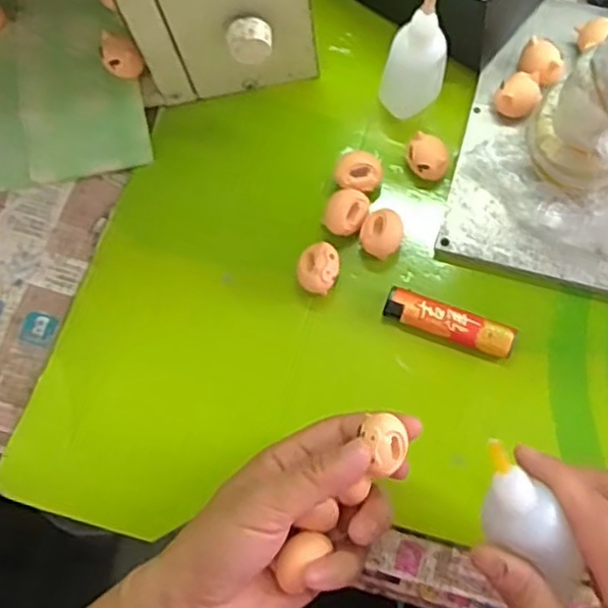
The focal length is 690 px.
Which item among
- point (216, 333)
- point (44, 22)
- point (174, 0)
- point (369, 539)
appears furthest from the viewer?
point (44, 22)

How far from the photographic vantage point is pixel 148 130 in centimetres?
46.8

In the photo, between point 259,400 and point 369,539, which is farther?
point 259,400

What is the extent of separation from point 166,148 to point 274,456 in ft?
0.735

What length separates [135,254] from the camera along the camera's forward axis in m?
0.445

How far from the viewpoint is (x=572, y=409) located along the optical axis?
39.3 cm

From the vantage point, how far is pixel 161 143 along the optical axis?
18.44 inches

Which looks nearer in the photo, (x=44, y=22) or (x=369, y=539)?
(x=369, y=539)

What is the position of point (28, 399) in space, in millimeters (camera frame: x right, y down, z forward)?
(-162, 57, 429)

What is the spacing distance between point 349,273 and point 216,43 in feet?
0.528

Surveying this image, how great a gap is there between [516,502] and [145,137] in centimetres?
32.9

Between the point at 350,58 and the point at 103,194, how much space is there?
191 mm

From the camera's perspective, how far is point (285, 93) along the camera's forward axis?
474mm

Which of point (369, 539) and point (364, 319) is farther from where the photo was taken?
point (364, 319)

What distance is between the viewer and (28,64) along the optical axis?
1.558 ft

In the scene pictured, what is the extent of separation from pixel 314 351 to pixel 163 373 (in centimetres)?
9.1

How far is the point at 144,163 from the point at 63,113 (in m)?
0.060

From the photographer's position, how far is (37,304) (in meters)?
0.452

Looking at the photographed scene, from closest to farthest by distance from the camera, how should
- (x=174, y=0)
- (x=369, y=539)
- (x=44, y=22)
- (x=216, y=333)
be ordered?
(x=369, y=539) → (x=174, y=0) → (x=216, y=333) → (x=44, y=22)

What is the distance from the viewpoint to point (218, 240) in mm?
446

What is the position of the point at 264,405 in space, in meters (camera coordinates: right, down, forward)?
(-0.023, 0.061, 0.419)

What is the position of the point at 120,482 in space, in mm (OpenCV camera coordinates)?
(-105, 103, 413)

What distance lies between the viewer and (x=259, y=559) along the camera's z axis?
326 mm
